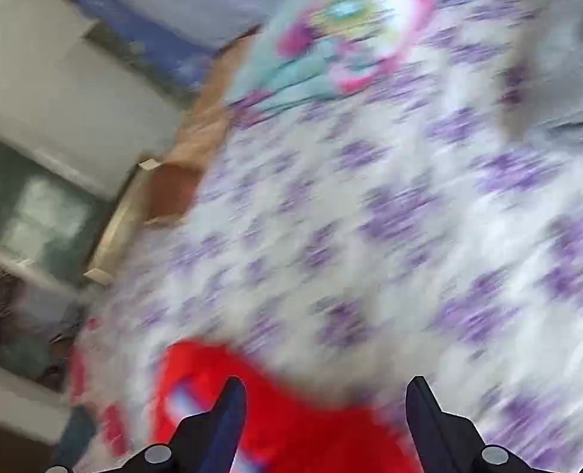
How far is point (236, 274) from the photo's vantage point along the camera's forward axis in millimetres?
430

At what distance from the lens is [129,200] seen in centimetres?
157.5

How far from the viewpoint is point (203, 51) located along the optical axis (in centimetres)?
124.5

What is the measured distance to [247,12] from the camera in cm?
88.9

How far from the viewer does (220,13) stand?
3.004 ft

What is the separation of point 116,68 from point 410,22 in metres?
1.64

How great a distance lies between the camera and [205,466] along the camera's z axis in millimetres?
71

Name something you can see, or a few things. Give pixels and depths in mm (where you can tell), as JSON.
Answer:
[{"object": "floral quilt", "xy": [442, 235], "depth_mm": 232}, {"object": "window", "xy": [9, 256]}]

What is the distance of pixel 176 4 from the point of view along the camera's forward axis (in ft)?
2.95

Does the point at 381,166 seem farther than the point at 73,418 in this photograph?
No

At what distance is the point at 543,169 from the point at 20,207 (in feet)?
6.55

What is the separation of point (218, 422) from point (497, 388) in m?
0.14

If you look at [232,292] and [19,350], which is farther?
[19,350]

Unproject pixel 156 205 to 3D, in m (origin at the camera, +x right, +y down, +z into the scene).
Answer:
(-0.338, -0.085, 0.876)

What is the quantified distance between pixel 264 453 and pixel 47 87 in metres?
1.84

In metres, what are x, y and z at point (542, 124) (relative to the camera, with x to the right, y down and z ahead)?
(0.150, -0.076, 0.179)

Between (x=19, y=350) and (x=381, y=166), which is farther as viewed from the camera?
(x=19, y=350)

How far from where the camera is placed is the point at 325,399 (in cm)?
23.9
